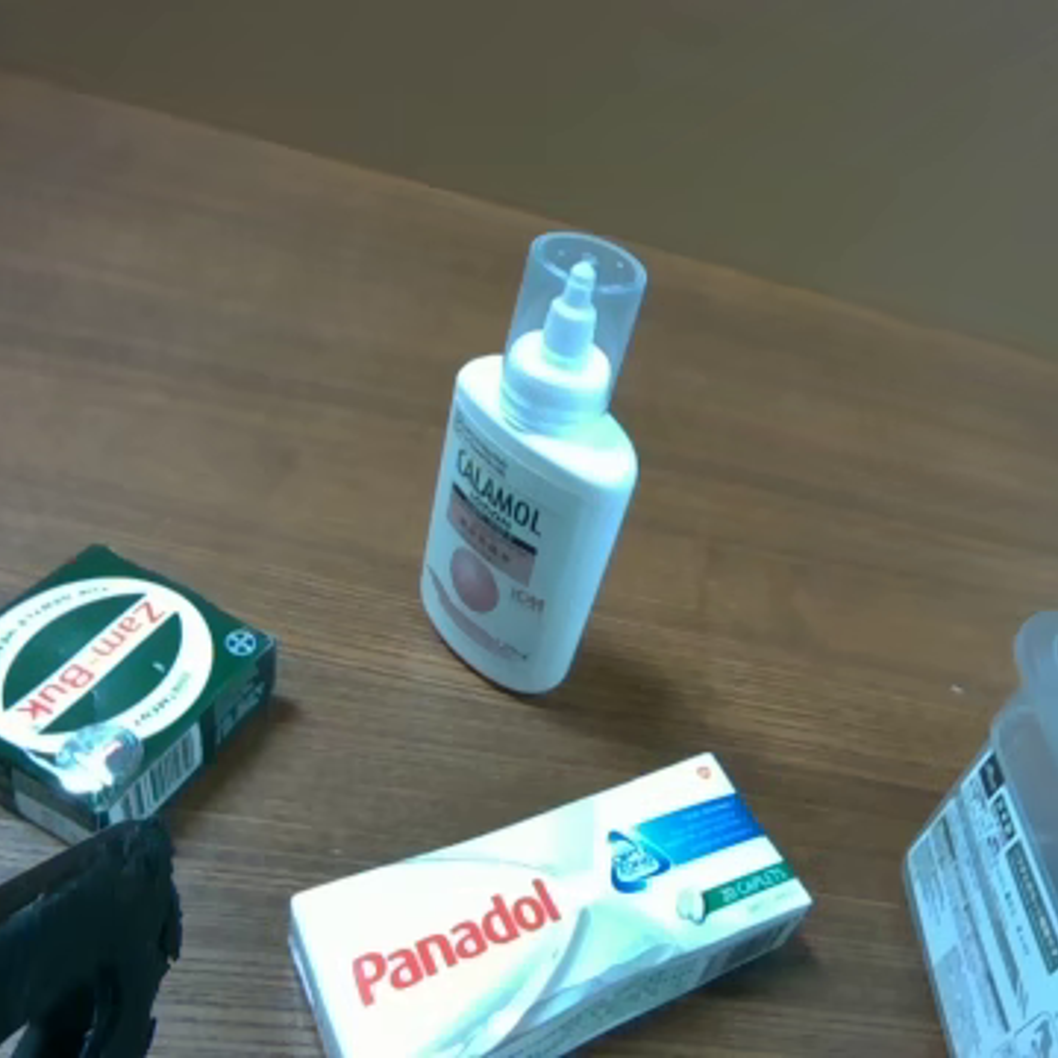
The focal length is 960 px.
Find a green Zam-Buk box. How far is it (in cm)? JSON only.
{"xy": [83, 703], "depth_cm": 23.2}
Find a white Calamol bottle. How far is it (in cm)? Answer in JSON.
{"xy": [539, 468], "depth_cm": 24.9}
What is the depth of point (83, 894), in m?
0.080
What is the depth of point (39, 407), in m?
0.343
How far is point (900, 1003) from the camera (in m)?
0.262
